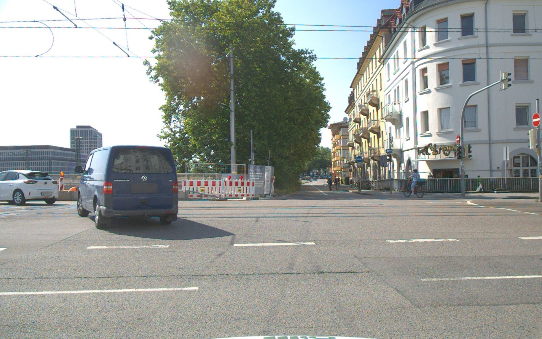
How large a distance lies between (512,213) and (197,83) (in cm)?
2431

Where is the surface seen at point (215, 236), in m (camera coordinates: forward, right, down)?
(9.98, -1.32, 1.45)

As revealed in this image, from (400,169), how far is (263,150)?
64.0 feet

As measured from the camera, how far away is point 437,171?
3722 centimetres

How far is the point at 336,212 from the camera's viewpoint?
47.7 ft

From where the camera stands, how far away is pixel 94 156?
1235cm

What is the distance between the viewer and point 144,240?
9.48 metres

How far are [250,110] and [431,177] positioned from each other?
556 inches

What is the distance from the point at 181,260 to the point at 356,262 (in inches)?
112

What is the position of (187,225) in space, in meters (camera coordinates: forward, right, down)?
(11.45, -2.20, 1.41)

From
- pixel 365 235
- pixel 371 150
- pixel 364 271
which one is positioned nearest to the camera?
pixel 364 271

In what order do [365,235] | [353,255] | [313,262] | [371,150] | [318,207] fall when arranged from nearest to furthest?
[313,262] < [353,255] < [365,235] < [318,207] < [371,150]

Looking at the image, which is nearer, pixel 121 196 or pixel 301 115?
pixel 121 196

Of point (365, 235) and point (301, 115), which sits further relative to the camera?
point (301, 115)

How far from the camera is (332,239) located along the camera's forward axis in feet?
31.1

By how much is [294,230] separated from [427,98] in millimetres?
30463

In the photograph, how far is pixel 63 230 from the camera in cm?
1062

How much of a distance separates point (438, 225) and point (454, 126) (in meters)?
26.8

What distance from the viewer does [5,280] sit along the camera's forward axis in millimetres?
6227

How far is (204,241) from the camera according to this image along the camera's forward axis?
9.31m

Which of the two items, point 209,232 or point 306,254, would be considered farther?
point 209,232

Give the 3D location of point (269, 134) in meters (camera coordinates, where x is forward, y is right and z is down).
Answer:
(34.30, -0.44, -2.33)

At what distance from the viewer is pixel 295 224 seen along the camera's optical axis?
11621 millimetres
